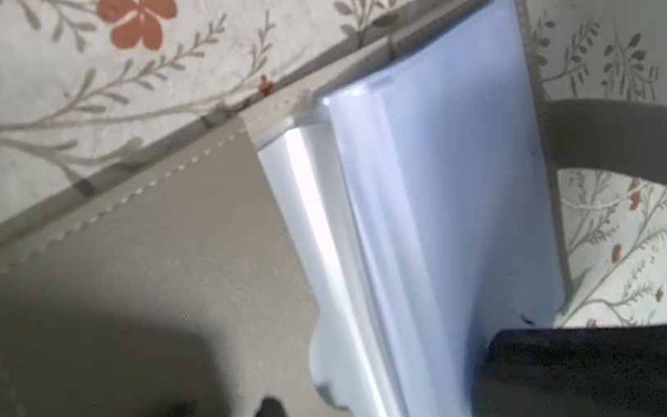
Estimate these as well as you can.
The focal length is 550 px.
Straight-line distance, the card holder at (134, 238) to the surface at (517, 105): 121 millimetres.
In the real scene, the surface at (85, 234) and the surface at (13, 63) are separated by 28 millimetres, point to point.
The camera depth at the card holder at (134, 238) is 93 millimetres.
From where the picture was taken, the surface at (428, 27) is about 146 millimetres away.
